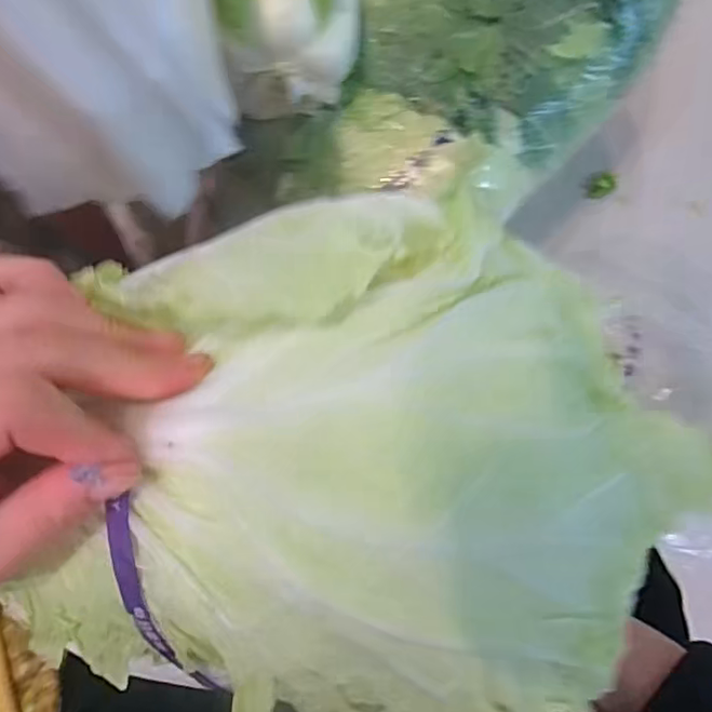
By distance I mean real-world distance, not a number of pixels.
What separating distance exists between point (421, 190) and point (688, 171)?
46.3cm

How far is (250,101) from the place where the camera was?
563mm

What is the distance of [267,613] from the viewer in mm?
155

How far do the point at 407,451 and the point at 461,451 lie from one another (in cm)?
1.2

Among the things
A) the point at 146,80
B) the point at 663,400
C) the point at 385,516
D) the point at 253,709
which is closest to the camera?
the point at 385,516

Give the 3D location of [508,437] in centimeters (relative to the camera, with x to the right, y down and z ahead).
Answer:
(3.4, 1.9, 14.6)

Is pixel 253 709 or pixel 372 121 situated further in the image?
pixel 372 121

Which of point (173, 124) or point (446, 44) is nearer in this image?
point (173, 124)

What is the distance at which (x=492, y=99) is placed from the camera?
0.62 m

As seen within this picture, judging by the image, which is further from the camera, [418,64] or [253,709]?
[418,64]

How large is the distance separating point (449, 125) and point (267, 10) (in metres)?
0.20

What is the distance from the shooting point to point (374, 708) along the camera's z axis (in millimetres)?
155

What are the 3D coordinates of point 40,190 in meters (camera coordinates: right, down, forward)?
(-0.196, -0.102, 0.351)

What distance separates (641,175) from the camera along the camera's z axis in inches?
35.20

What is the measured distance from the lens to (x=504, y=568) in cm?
14.3

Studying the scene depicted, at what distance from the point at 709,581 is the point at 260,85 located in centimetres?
80.8

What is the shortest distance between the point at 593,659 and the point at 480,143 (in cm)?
53.5

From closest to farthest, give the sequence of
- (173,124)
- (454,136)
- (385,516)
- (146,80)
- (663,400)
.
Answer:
(385,516), (146,80), (173,124), (454,136), (663,400)

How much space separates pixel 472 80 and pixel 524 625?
0.59m

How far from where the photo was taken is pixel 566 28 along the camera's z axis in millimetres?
614

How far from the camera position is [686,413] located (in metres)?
0.81

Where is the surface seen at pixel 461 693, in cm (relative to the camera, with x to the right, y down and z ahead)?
(2.3, 7.8, 14.7)

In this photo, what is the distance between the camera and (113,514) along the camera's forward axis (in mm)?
179
